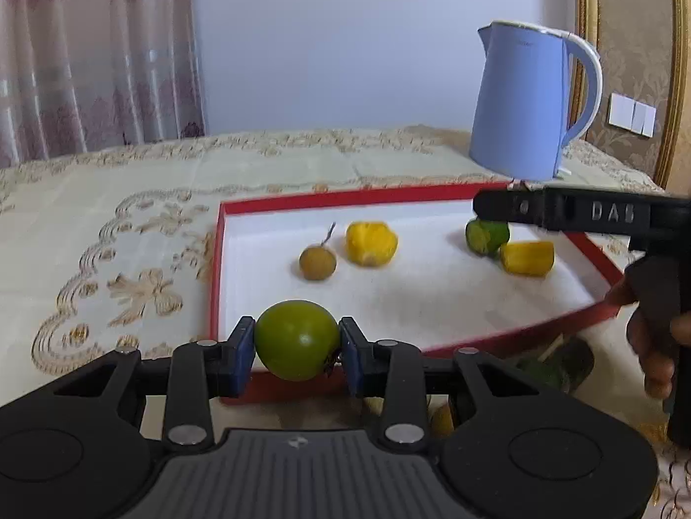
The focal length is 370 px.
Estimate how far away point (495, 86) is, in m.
0.453
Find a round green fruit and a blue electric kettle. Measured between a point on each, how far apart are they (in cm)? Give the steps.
Round green fruit: pixel (295, 338), depth ≈ 12.6 cm
Blue electric kettle: pixel (523, 100), depth ≈ 42.9 cm
Difference in the image plane ≈ 39.3 cm
Depth difference = 42.9 - 12.6 = 30.3 cm
Straight-line distance = √(difference in the image plane² + depth difference²) = √(39.3² + 30.3²) = 49.6 cm
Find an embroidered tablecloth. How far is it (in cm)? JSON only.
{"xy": [77, 214], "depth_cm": 38.9}
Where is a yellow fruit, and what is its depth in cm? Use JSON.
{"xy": [370, 243], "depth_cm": 28.6}
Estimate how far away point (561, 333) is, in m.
0.200
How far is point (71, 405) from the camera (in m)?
0.063
